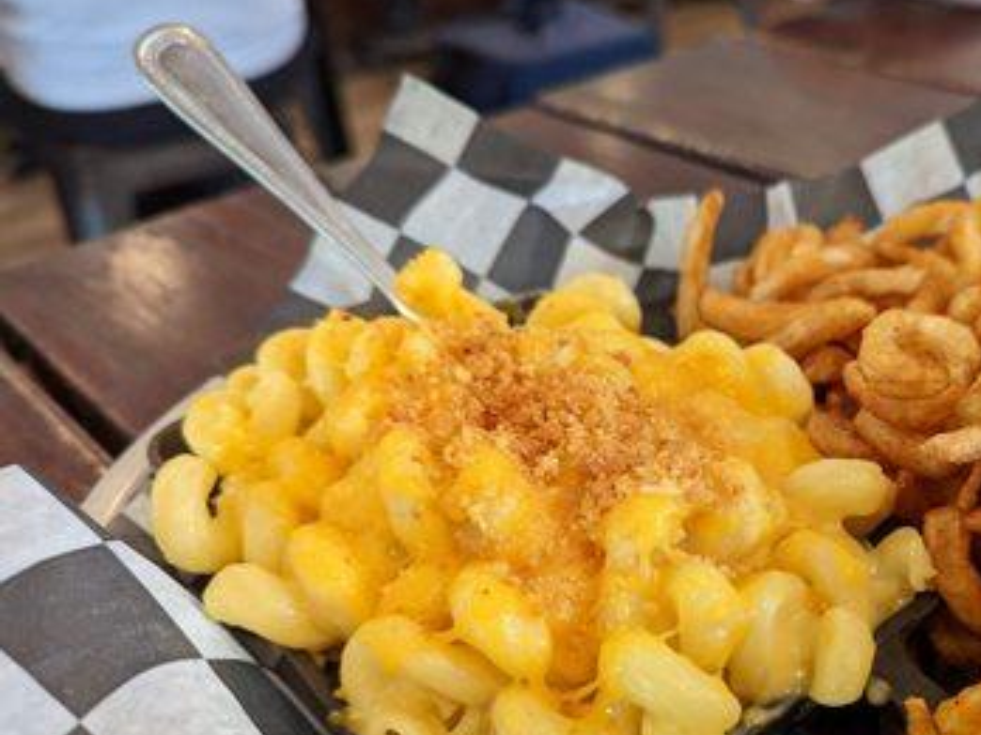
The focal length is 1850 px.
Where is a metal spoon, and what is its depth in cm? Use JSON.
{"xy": [252, 139], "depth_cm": 40.3}
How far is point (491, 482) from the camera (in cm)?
34.3
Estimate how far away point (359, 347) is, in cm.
38.2
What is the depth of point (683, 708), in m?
0.32
